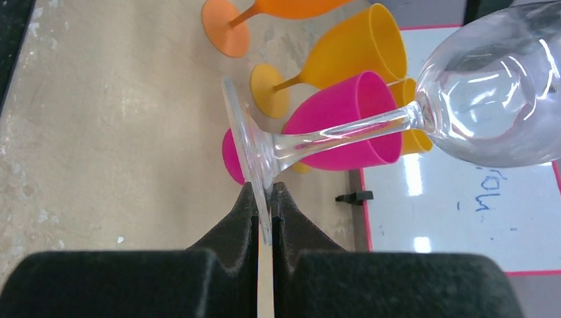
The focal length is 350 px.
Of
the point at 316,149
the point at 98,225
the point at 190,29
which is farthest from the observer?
the point at 190,29

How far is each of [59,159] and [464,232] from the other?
20.41 inches

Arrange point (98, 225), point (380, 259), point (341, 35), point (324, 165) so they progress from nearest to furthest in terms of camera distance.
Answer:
point (380, 259) → point (98, 225) → point (324, 165) → point (341, 35)

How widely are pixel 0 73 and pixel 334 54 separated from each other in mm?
280

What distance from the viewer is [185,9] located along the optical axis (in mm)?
366

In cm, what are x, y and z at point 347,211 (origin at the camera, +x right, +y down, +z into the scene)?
(10.5, 8.3, 54.6)

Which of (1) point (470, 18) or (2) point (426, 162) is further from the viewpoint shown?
(2) point (426, 162)

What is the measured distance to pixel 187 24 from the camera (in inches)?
14.37

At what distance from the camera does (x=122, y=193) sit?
0.279 m

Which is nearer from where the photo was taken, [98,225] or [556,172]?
[98,225]

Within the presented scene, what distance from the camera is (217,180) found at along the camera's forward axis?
35.9 centimetres

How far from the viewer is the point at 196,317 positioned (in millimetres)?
31

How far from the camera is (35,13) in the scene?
25.1 centimetres

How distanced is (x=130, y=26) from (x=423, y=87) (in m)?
0.276

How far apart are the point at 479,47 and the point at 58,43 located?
28.6 cm

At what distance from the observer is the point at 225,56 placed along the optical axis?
0.401 metres

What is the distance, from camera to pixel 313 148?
14.4cm

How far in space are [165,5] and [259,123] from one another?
16.7 centimetres

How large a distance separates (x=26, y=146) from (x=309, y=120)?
21.5 centimetres

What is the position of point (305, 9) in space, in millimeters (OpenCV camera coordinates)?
(24, -144, 330)

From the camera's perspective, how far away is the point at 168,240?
303 mm

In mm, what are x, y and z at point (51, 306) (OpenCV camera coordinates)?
(-21, 13, 30)
